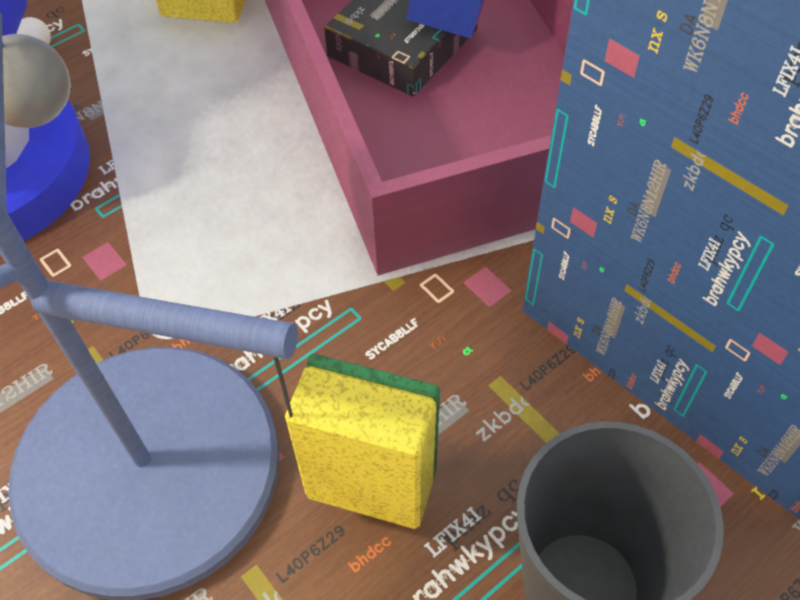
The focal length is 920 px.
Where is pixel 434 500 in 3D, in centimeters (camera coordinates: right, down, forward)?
(1.8, 10.7, 49.0)

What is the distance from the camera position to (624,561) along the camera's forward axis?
0.466 m

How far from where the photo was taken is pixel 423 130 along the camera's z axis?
63.5cm

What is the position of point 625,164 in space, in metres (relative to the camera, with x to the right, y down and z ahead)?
(0.099, -0.059, 0.404)

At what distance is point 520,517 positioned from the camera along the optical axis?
1.234 ft

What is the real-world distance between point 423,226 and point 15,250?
0.265m

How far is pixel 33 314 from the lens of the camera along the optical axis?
0.561 meters

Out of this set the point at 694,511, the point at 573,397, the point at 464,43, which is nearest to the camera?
the point at 694,511

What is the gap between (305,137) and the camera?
638 millimetres

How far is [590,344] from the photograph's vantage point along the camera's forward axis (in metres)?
0.521

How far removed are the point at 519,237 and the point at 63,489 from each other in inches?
12.04

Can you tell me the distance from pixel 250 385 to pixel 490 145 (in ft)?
0.779

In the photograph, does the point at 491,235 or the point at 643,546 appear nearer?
the point at 643,546

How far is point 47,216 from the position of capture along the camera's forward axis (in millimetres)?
589

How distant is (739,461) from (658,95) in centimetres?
22.0

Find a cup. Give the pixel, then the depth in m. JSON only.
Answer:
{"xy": [616, 518], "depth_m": 0.451}

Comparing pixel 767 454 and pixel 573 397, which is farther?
pixel 573 397

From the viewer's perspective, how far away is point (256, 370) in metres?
0.536
